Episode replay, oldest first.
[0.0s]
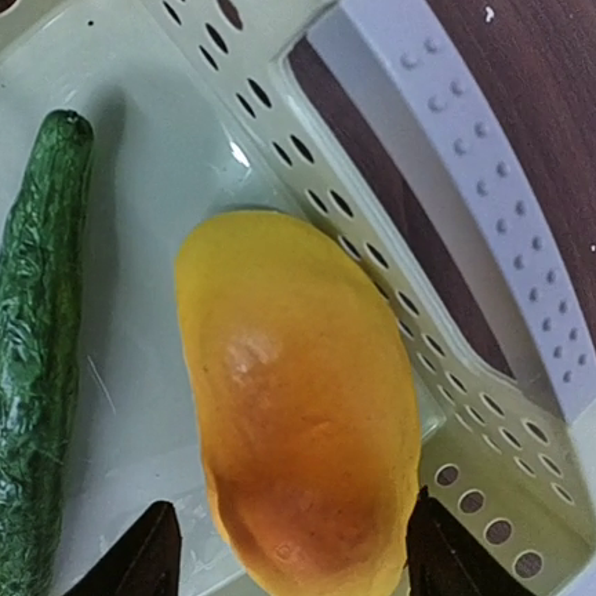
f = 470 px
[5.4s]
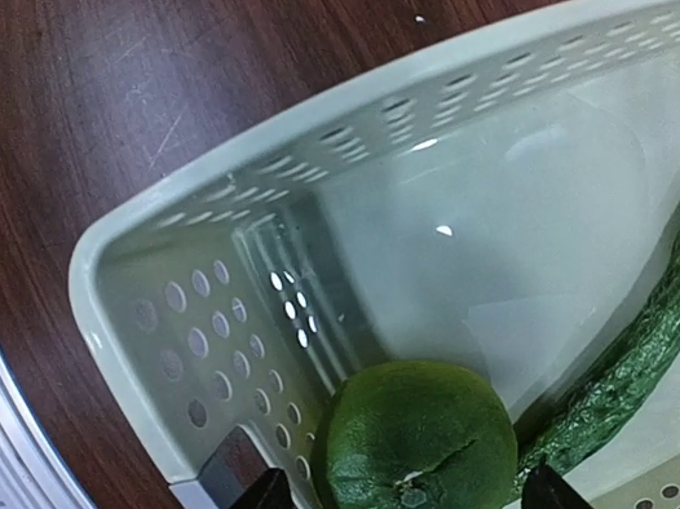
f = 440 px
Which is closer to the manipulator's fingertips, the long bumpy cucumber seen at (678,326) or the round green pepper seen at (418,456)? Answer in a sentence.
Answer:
The closer one is the round green pepper.
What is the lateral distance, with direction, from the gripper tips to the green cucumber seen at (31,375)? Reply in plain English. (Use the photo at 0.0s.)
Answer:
For the green cucumber seen at (31,375): 6.4 centimeters to the left.
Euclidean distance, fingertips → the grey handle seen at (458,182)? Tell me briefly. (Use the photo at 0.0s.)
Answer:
7.8 centimeters from the fingertips.
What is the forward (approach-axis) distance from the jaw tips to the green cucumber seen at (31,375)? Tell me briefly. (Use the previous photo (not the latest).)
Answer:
About 2.0 centimeters.
